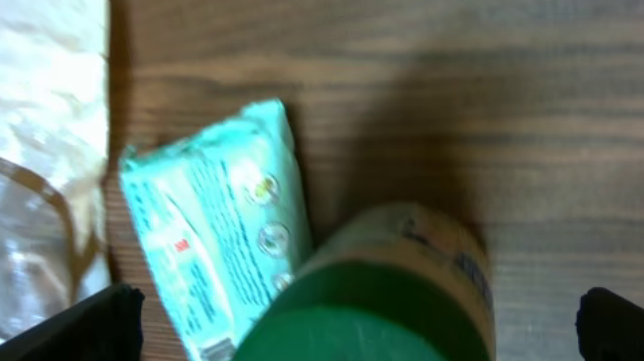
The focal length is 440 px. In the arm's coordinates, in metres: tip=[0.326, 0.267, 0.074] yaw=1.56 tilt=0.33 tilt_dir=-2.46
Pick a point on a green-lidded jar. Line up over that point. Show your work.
Green-lidded jar: at (378, 324)
Spot straight below the gripper: (369, 308)
Gap right in the image ≈ 0.003 m
Gap up in the image ≈ -0.001 m
Image right, in the arm's axes = (cos(yaw), sin(yaw)) = (cos(1.56), sin(1.56)) = (0.011, 1.000)
Image up, in the arm's axes = (-sin(yaw), cos(yaw)) = (-1.000, 0.011)
Move = gap right × image right + gap up × image up = 0.003 × (0.011, 1.000) + (-0.001) × (-1.000, 0.011) = (0.001, 0.003) m
Goal = tip + move = (0.326, 0.267) + (0.001, 0.003) = (0.327, 0.270) m
Length of the move = √(0.001² + 0.003²) = 0.003 m
Lined up already (within 0.02 m)? 0.003 < 0.02, so yes
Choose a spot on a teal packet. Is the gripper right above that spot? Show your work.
Teal packet: at (214, 185)
Spot straight below the gripper: (369, 308)
Gap right in the image ≈ -0.070 m
Gap up in the image ≈ 0.009 m
Image right, in the arm's axes = (cos(yaw), sin(yaw)) = (cos(1.56), sin(1.56)) = (0.011, 1.000)
Image up, in the arm's axes = (-sin(yaw), cos(yaw)) = (-1.000, 0.011)
Move = gap right × image right + gap up × image up = -0.070 × (0.011, 1.000) + 0.009 × (-1.000, 0.011) = (-0.010, -0.070) m
Goal = tip + move = (0.326, 0.267) + (-0.010, -0.070) = (0.316, 0.197) m
Length of the move = √((-0.010)² + (-0.070)²) = 0.071 m
Lined up (within 0.02 m)? 0.071 ≥ 0.02, so no
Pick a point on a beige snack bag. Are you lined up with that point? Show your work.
Beige snack bag: at (26, 28)
Spot straight below the gripper: (369, 308)
Gap right in the image ≈ -0.150 m
Gap up in the image ≈ 0.066 m
Image right, in the arm's axes = (cos(yaw), sin(yaw)) = (cos(1.56), sin(1.56)) = (0.011, 1.000)
Image up, in the arm's axes = (-sin(yaw), cos(yaw)) = (-1.000, 0.011)
Move = gap right × image right + gap up × image up = -0.150 × (0.011, 1.000) + 0.066 × (-1.000, 0.011) = (-0.068, -0.149) m
Goal = tip + move = (0.326, 0.267) + (-0.068, -0.149) = (0.258, 0.118) m
Length of the move = √((-0.068)² + (-0.149)²) = 0.164 m
Lined up (within 0.02 m)? 0.164 ≥ 0.02, so no
